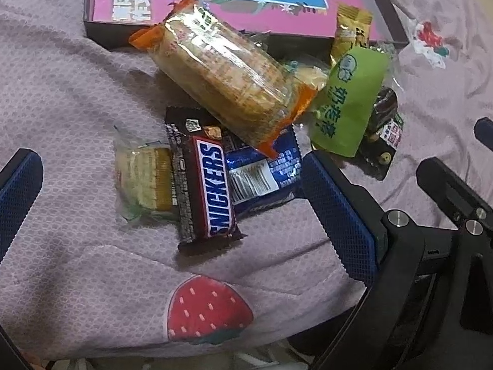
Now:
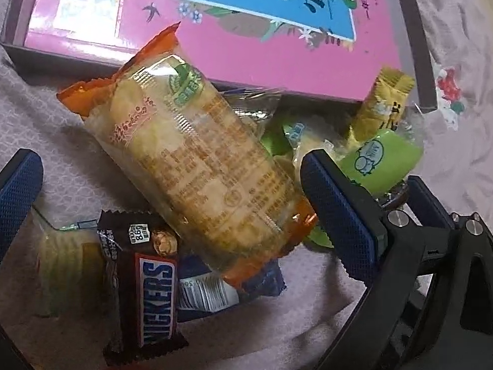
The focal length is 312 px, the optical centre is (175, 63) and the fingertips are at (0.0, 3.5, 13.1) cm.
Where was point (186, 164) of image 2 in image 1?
[214, 58]
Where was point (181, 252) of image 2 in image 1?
[224, 135]
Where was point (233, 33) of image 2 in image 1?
[232, 12]
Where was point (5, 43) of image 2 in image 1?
[89, 20]
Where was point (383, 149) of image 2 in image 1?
[355, 59]
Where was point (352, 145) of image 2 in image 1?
[333, 64]
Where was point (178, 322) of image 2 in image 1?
[236, 216]
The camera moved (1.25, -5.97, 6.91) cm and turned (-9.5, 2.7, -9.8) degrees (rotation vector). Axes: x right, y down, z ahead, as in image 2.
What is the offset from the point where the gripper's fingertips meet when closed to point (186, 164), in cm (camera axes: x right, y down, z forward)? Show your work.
Same point in image 1: (214, 58)
Lens distortion: small
With the camera's turn undone = (214, 58) rotated by (9.5, -2.7, 9.8) degrees = (204, 12)
Shift in y = 12 − 164 = -152 px
Pixels from centre = 12 − 63 = -51 px
Depth = (focal length × move down − pixels from centre × move ahead) / shift = (312 × (-5.97) − (-51) × 6.91) / (-152) = (-1862.64 − (-352.41)) / (-152) = -1510.23 / (-152) = 9.9 cm
Right of the camera = (x − centre x) × depth / focal length = (186 − 175) × 9.9 / 312 = 0.3 cm
Down from the camera = (y − centre y) × depth / focal length = (164 − 63) × 9.9 / 312 = 3.2 cm
From the fingertips = (right, down, depth) − fingertips = (0.3, 3.2, 9.9) − (0.0, 3.5, 13.1) = (0.3, -0.3, -3.2) cm
If I closed now, would that point be between the fingertips? maybe
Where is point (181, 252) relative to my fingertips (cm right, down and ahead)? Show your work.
Same point in image 1: (224, 135)
Lens distortion: too large to triangulate
Depth by eye ≈ 11.6 cm
Right of the camera ≈ 0.3 cm
Down from the camera ≈ 8.1 cm
From the fingertips = (right, down, depth) − fingertips = (0.3, 8.1, 11.6) − (0.0, 3.5, 13.1) = (0.3, 4.6, -1.5) cm
If I closed now, would that point be between the fingertips? no
